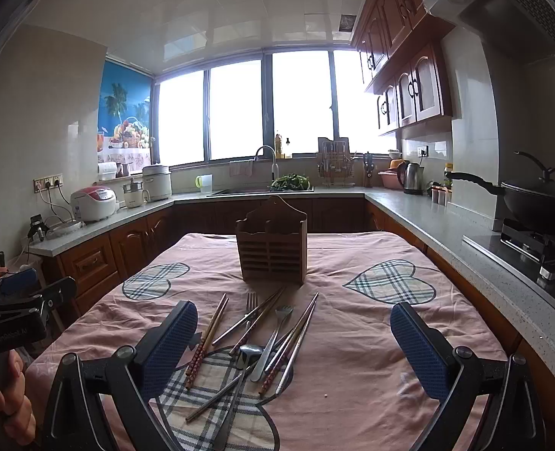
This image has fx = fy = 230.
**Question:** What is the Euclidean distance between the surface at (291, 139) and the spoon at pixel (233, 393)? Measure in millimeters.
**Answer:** 2222 mm

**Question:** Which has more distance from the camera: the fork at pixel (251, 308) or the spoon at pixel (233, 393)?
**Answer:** the fork

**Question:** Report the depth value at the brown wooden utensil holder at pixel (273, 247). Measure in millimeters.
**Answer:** 489 mm

